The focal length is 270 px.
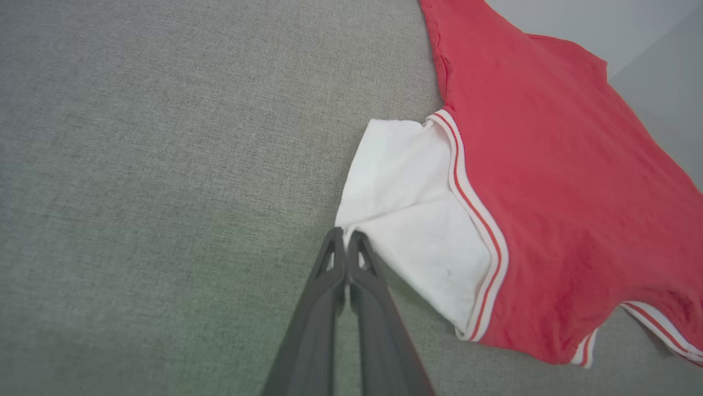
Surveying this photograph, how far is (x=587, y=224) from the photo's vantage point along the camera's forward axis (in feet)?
0.63

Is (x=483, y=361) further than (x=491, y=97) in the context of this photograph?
No

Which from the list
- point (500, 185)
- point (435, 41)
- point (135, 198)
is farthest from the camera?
point (435, 41)

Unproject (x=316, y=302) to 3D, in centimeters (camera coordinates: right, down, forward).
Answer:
(-0.9, 2.8, 6.8)

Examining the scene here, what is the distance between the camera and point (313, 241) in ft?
0.48

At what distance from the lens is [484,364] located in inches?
5.76

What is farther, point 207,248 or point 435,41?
point 435,41

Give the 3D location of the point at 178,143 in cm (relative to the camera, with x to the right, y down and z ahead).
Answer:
(-9.4, -2.6, 14.7)

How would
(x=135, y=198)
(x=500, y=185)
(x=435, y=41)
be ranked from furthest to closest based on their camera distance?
(x=435, y=41) → (x=500, y=185) → (x=135, y=198)

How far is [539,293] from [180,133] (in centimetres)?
22.8

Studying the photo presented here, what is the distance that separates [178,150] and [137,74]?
0.203ft

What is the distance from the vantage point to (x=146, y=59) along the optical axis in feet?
0.54

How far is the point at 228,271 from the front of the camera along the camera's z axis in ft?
0.43

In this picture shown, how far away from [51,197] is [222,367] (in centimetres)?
11.5

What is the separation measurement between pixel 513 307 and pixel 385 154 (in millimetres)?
113

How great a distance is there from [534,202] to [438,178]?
7.7 cm

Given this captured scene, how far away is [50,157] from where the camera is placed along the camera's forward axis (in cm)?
12.9

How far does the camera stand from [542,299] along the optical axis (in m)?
0.16

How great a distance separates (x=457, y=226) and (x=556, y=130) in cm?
16.2

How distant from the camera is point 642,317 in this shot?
18.1 cm

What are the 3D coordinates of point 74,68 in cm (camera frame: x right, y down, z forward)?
(-16.5, -7.3, 15.3)

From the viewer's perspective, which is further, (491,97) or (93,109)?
(491,97)

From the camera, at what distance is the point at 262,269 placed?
136mm
